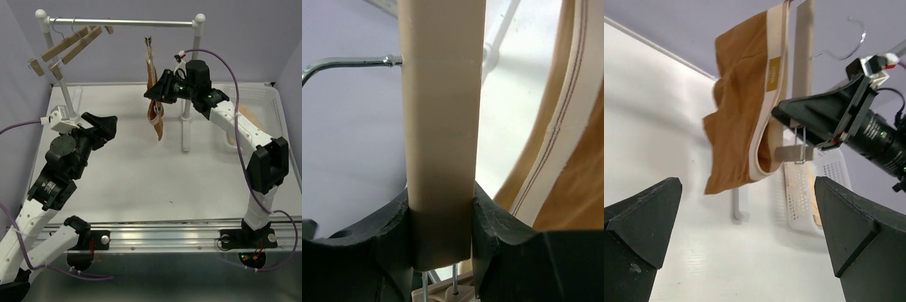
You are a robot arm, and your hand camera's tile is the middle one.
[request] Which would the camera see as farther away: pixel (361,156) or pixel (435,167)?
a) pixel (361,156)
b) pixel (435,167)
[reply] a
[request] What is the depth value of pixel (374,114)?
a) 132.0 cm
b) 64.6 cm
c) 270.0 cm
d) 552.0 cm
[reply] b
[request] Pixel (507,82) farther than pixel (379,240) by?
a) 129.6 cm
b) 43.7 cm
c) 62.8 cm
d) 90.2 cm
[reply] b
[request] How far from the camera would you say pixel (474,38) is?
a) 25.4 cm
b) 8.3 cm
c) 4.8 cm
d) 14.5 cm
[reply] b
[request] How far does the camera sit from pixel (416,196)?
a) 9.7 cm
b) 5.2 cm
c) 2.8 cm
[reply] a
